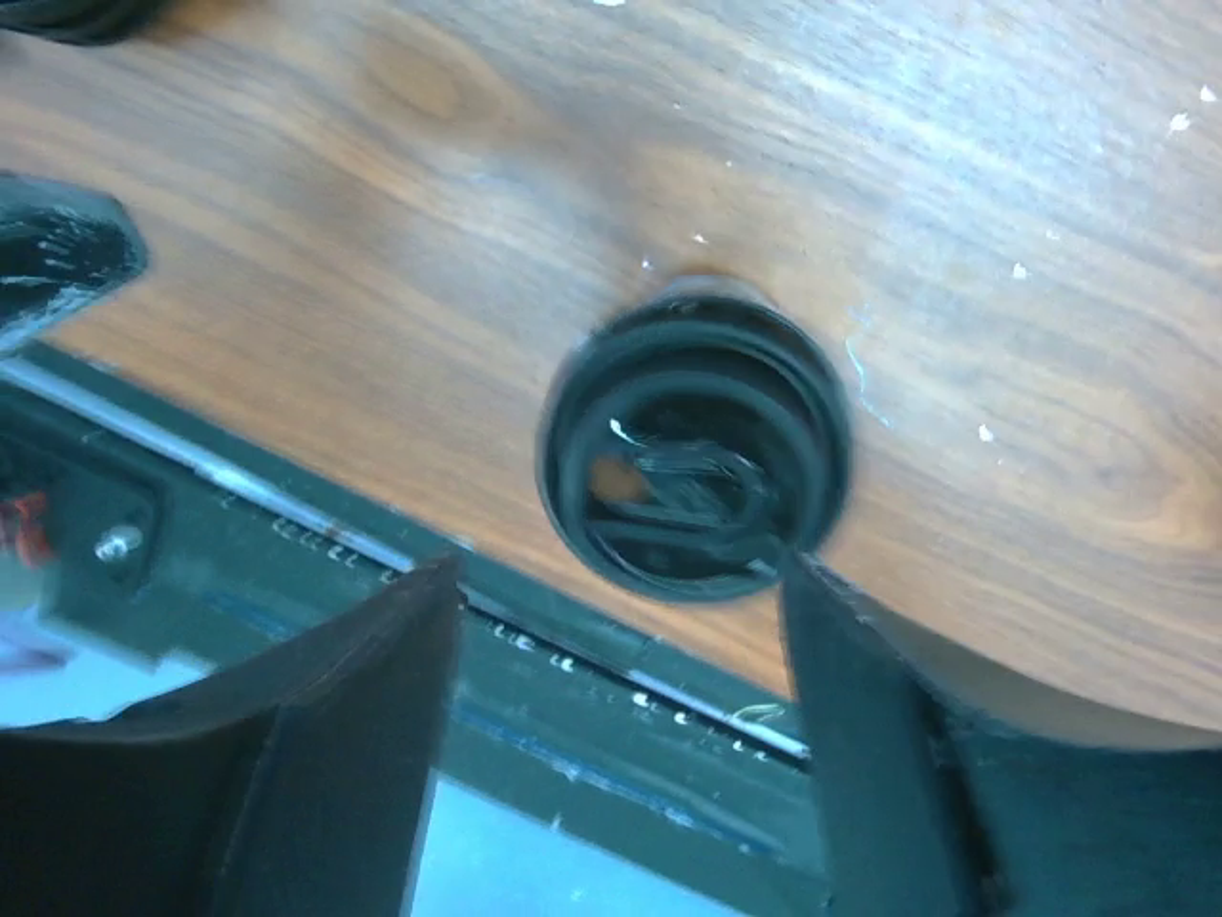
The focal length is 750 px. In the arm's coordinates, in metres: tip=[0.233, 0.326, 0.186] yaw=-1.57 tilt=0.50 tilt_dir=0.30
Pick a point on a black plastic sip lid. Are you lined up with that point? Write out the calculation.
Black plastic sip lid: at (694, 440)
Spot straight below the gripper: (655, 457)
Error right in the picture ≈ 0.010 m
Error up in the picture ≈ 0.005 m
Picture right, in the arm's axes = (cos(yaw), sin(yaw)) = (cos(-1.57), sin(-1.57)) = (0.001, -1.000)
Picture up, in the arm's axes = (-sin(yaw), cos(yaw)) = (1.000, 0.001)
Move = error right × picture right + error up × picture up = 0.010 × (0.001, -1.000) + 0.005 × (1.000, 0.001) = (0.005, -0.010) m
Goal = tip + move = (0.233, 0.326) + (0.005, -0.010) = (0.238, 0.316) m
Distance to move = √(0.005² + (-0.010)²) = 0.011 m
Lined up (within 0.02 m)? 0.011 < 0.02, so yes
